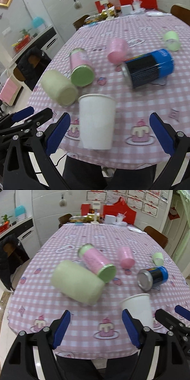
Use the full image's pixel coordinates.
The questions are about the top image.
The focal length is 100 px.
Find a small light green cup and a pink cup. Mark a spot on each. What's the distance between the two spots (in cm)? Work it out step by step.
Small light green cup: at (171, 40), depth: about 24.6 cm
Pink cup: at (117, 51), depth: about 25.8 cm
Difference across the image: about 18.3 cm
Depth difference = 25.8 - 24.6 = 1.2 cm
Straight-line distance = sqrt(difference across the image^2 + depth difference^2) = sqrt(18.3^2 + 1.2^2) = 18.3 cm
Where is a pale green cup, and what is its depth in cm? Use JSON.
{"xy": [59, 87], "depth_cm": 20.7}
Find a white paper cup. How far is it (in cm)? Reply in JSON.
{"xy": [96, 122], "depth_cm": 14.4}
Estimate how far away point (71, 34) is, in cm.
134.3
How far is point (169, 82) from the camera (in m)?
0.210
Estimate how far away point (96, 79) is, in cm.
28.5
